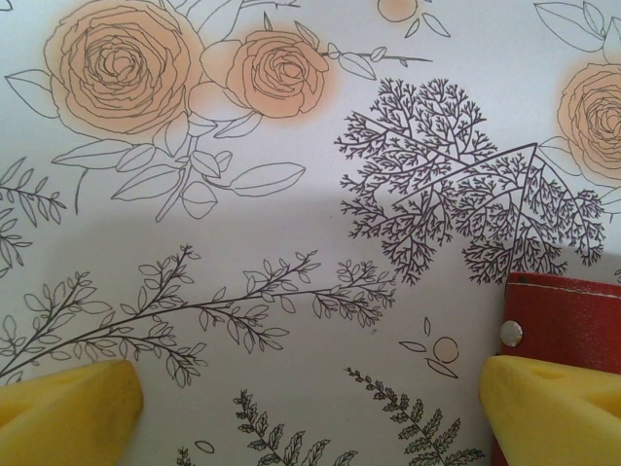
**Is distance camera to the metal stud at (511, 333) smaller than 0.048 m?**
no

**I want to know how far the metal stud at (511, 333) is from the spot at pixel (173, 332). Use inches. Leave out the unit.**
3.4

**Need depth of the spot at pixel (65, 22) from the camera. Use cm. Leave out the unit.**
10.1

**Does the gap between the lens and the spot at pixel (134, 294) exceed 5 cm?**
yes

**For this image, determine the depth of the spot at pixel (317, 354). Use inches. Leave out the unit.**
3.9

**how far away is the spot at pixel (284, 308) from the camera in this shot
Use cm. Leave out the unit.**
10.0

